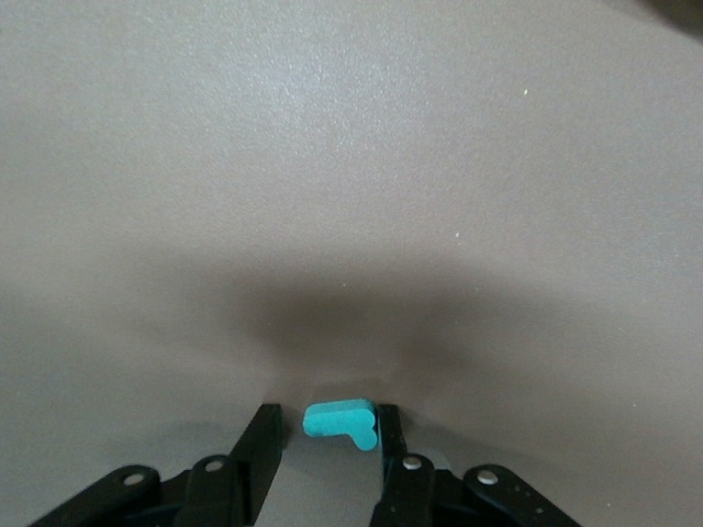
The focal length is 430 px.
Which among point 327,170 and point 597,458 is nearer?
point 327,170

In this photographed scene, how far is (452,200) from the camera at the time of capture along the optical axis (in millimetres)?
143

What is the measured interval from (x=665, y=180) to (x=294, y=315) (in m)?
0.134

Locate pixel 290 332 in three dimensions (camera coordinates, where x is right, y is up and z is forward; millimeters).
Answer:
(-23, -22, 150)

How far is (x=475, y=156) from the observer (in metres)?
0.140

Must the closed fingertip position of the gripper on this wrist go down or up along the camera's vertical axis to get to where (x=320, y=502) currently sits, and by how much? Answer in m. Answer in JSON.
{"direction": "down", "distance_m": 0.027}

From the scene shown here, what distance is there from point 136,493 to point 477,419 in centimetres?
11.2

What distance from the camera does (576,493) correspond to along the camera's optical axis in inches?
6.41

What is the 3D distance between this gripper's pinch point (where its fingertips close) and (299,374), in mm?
28

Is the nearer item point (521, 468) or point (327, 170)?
point (327, 170)

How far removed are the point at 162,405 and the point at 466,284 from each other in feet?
0.385

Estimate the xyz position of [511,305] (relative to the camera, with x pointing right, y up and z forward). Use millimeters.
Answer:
(55, -13, 149)

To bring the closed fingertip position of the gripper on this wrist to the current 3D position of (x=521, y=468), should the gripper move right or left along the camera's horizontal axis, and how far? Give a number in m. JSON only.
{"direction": "right", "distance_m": 0.073}

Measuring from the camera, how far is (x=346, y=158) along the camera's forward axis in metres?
0.140

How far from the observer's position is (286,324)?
149mm

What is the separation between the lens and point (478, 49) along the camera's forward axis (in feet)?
0.442

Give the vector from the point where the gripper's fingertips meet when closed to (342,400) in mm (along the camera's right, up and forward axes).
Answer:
(6, 14, -10)

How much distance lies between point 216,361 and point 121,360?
0.111 ft

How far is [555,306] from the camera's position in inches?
5.90

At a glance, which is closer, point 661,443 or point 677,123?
point 677,123

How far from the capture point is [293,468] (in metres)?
0.159

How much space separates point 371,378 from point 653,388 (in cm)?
10.4

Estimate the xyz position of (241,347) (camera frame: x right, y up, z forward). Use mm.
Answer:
(-40, -28, 150)

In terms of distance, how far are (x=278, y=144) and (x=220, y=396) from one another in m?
0.091

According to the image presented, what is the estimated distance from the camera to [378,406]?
15.5 cm
